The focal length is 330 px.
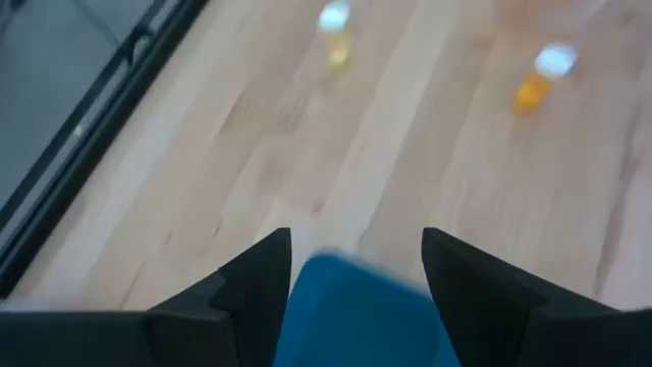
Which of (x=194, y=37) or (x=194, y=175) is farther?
(x=194, y=37)

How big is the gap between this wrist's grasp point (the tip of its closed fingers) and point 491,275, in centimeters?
4.6

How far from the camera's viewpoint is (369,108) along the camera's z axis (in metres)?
0.340

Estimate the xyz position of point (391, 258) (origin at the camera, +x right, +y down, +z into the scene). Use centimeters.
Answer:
(5.5, 6.2, 29.0)

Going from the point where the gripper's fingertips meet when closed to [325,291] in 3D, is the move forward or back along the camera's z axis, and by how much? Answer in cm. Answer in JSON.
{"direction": "forward", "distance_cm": 17.8}

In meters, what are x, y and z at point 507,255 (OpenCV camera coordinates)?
(0.152, 0.058, 0.279)

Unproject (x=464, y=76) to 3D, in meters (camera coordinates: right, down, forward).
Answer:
(0.139, -0.114, 0.338)

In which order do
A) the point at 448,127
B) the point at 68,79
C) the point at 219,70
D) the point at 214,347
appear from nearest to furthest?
1. the point at 214,347
2. the point at 448,127
3. the point at 219,70
4. the point at 68,79

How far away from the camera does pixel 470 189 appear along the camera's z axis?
0.987ft

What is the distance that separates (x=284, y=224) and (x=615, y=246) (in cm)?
28.3

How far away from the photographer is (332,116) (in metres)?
0.342

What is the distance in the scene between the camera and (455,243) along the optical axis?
92 mm

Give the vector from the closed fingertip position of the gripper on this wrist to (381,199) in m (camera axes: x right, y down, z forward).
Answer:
(0.039, -0.008, 0.199)

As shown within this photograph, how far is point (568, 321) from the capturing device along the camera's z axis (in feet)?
0.164

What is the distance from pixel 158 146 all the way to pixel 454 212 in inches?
12.28

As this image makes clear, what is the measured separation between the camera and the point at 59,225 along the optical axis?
1.120 ft

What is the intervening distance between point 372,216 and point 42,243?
1.107 ft

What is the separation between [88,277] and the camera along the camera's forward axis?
12.58 inches

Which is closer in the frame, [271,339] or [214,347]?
[214,347]

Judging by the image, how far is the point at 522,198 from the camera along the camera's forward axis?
0.292 meters

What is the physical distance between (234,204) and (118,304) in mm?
142

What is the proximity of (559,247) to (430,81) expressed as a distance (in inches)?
7.69

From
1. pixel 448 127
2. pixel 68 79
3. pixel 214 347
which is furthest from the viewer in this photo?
pixel 68 79

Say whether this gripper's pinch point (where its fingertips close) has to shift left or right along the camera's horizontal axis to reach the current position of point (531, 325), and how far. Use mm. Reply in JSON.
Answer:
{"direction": "right", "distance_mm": 26}

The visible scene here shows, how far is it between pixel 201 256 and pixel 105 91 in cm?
24.4

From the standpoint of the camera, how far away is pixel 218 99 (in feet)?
1.204

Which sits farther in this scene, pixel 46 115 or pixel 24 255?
pixel 46 115
